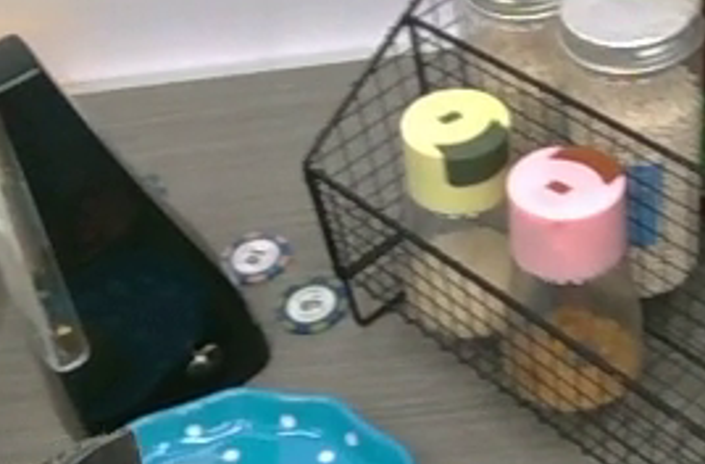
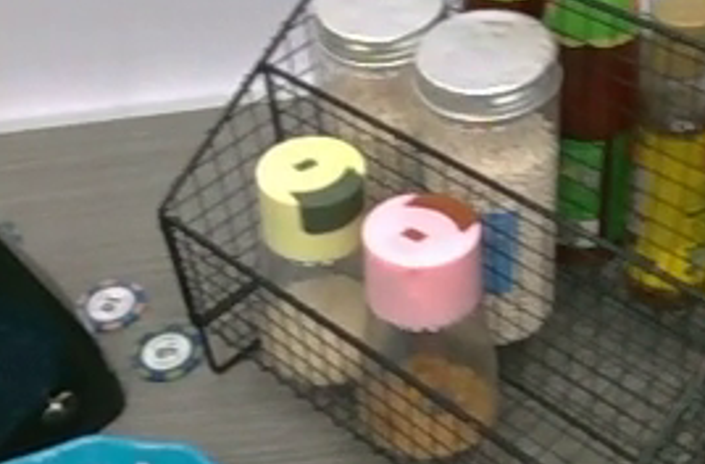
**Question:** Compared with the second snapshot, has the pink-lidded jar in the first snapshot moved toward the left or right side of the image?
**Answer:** right

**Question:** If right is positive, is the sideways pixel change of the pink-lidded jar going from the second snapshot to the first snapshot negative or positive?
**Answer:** positive

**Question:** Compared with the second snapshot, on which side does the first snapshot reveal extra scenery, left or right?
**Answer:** left

